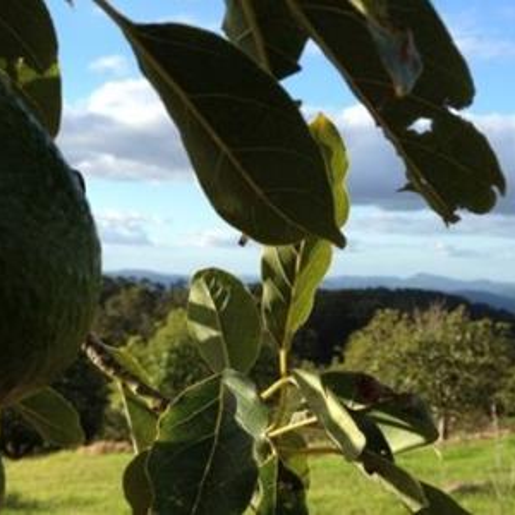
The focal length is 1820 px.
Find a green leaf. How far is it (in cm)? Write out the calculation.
Pixel: (306, 254)
Opposite edges: (275, 342), (337, 131)
Size in the image = √((337 − 275)² + (342 − 131)²) = 220 px
True size ≈ 10.7 cm
Distance = focal length × true size ÷ size in the image = 1820 × 10.7 ÷ 220 = 88.5 cm
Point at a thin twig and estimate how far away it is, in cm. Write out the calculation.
Pixel: (121, 373)
Opposite edges: (84, 342), (165, 407)
Size in the image = √((165 − 84)² + (407 − 342)²) = 104 px
True size ≈ 4.7 cm
Distance = focal length × true size ÷ size in the image = 1820 × 4.7 ÷ 104 = 82.2 cm
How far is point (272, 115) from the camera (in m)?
0.65
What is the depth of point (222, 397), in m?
0.77
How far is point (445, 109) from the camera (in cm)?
66.7
